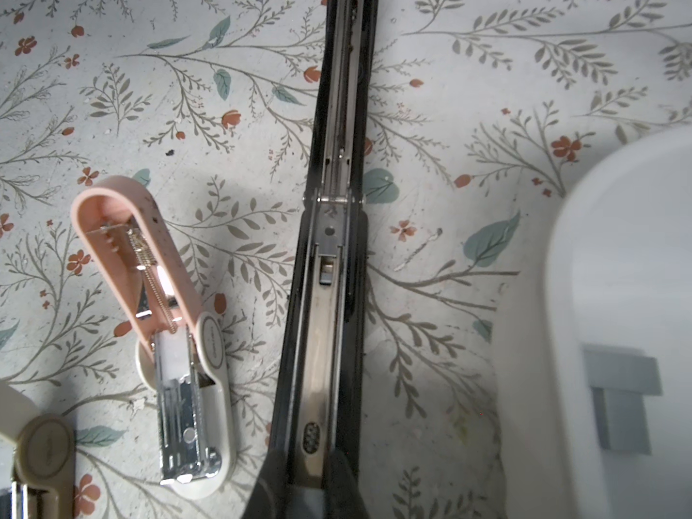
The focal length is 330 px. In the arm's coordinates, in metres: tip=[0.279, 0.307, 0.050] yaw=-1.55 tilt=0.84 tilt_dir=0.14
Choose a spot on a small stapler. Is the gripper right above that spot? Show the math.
Small stapler: pixel (118, 223)
Going straight down, the gripper lands at: (307, 463)
Gap right in the image ≈ -0.059 m
Gap up in the image ≈ 0.069 m
Image right, in the arm's axes = (cos(yaw), sin(yaw)) = (cos(-1.55), sin(-1.55)) = (0.021, -1.000)
Image up, in the arm's axes = (-sin(yaw), cos(yaw)) = (1.000, 0.021)
Move = gap right × image right + gap up × image up = -0.059 × (0.021, -1.000) + 0.069 × (1.000, 0.021) = (0.068, 0.060) m
New position = tip + move = (0.279, 0.307) + (0.068, 0.060) = (0.347, 0.367) m
Distance to move = √(0.068² + 0.060²) = 0.091 m
Lined up (within 0.02 m)? 0.091 ≥ 0.02, so no
